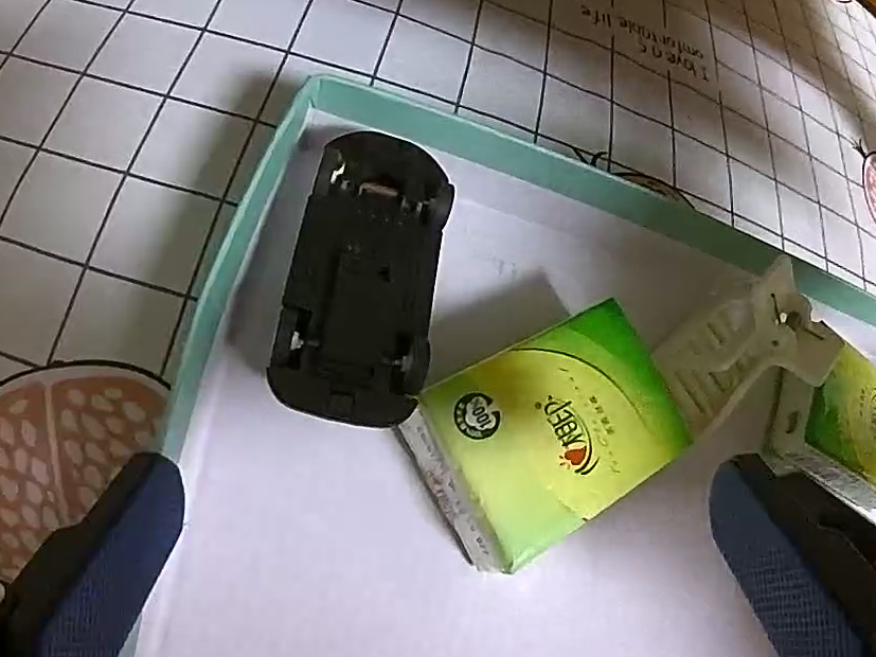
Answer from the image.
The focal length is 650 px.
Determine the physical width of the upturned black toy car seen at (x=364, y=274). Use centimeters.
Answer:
3.4 cm.
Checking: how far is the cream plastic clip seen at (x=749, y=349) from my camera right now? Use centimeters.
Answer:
16.3 cm.
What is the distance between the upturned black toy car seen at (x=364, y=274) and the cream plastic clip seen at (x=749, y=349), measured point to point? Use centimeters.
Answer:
10.5 cm.
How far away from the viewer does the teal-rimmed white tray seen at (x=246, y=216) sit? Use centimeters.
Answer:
14.1 cm.
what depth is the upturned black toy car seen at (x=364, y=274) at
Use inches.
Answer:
5.8 in.
